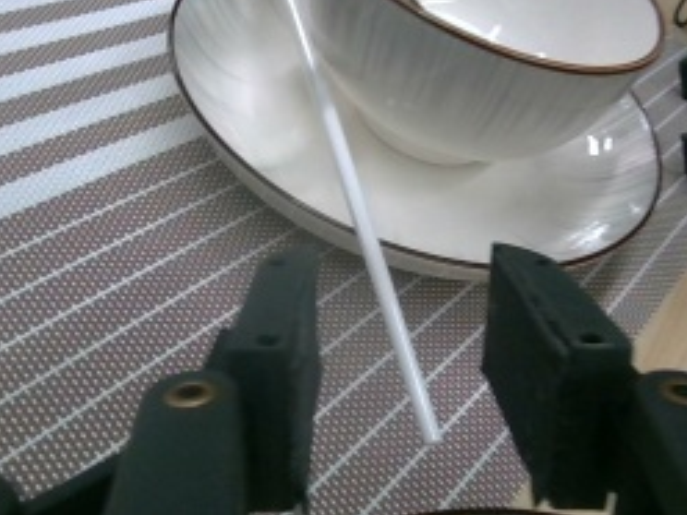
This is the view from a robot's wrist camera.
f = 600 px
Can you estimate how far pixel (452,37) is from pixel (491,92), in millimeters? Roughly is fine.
19 mm.
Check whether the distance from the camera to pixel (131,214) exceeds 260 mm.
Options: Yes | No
No
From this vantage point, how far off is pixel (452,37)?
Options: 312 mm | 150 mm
150 mm
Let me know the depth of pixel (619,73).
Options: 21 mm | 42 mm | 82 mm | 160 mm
160 mm
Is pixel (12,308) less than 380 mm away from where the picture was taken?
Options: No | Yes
Yes
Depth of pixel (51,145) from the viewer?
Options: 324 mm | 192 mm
192 mm
